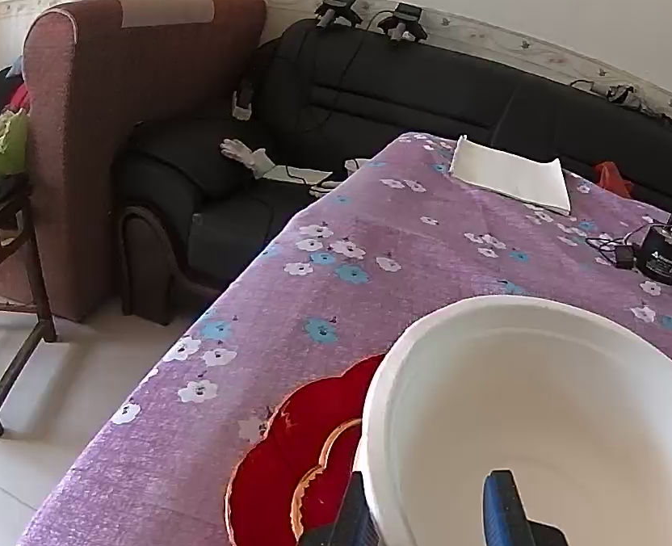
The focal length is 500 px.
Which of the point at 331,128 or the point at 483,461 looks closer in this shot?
the point at 483,461

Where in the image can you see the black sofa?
[438, 87]

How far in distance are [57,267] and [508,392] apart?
141.0 centimetres

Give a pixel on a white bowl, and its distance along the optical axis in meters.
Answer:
(567,459), 0.167 meters

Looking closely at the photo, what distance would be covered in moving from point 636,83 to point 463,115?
704mm

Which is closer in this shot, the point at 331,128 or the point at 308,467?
the point at 308,467

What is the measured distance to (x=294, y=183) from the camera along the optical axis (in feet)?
4.68

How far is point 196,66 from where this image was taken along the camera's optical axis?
145.0 cm

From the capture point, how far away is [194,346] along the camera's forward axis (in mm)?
288

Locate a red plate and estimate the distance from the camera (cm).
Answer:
(292, 507), 17.6 cm

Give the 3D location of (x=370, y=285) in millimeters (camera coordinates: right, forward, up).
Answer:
(25, 369, -9)

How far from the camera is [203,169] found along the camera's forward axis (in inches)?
50.46

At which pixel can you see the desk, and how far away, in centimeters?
[244, 329], 30.2 centimeters

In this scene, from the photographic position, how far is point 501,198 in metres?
0.61

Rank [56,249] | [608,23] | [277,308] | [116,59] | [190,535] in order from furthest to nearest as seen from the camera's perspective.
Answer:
[608,23]
[56,249]
[116,59]
[277,308]
[190,535]

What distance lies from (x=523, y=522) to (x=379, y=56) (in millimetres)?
1663

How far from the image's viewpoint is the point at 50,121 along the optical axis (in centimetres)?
105.6

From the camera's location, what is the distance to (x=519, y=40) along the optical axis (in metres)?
1.58

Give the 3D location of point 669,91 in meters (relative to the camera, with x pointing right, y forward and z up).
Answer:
(1.183, 1.466, 0.744)

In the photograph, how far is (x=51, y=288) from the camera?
1.31 meters

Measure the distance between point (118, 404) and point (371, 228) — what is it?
1.02 metres
